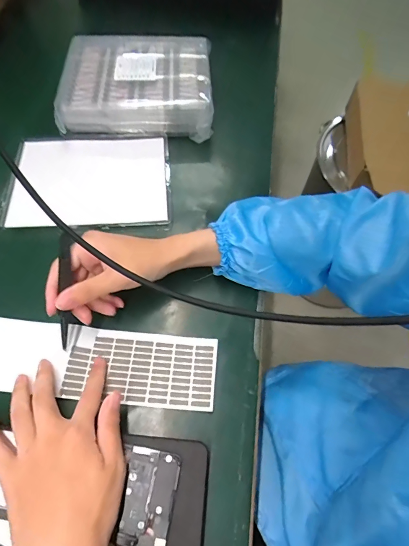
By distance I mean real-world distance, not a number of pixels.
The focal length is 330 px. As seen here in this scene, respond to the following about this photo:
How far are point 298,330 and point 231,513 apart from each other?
918 mm

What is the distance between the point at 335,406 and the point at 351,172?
1.937ft

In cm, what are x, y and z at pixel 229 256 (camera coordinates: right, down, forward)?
(2.7, -1.8, 35.8)

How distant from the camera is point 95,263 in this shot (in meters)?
0.336

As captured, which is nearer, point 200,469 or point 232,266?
point 200,469

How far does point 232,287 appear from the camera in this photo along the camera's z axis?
1.265 feet

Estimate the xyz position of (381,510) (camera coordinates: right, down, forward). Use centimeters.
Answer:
(14.4, 19.2, 27.0)

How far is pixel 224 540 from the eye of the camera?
0.280 meters

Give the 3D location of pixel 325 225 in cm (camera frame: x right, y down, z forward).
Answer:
(13.4, -5.3, 36.9)

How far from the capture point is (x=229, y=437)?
0.315m

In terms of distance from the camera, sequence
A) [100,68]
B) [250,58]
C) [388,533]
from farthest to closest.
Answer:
[250,58]
[100,68]
[388,533]

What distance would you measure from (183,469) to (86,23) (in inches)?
36.76

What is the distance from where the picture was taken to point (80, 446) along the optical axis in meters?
0.257

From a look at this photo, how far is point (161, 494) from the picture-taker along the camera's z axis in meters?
0.269

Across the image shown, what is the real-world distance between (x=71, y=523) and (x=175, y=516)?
8.1cm

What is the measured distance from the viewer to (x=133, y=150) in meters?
0.491

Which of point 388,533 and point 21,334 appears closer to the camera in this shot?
point 388,533

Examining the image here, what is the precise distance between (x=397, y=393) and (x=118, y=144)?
532mm

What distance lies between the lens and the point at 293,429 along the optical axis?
1.520 feet

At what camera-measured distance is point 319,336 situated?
3.737 ft

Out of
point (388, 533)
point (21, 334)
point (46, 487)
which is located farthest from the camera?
point (21, 334)

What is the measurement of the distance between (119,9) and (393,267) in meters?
0.770

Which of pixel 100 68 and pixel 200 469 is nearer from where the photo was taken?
pixel 200 469
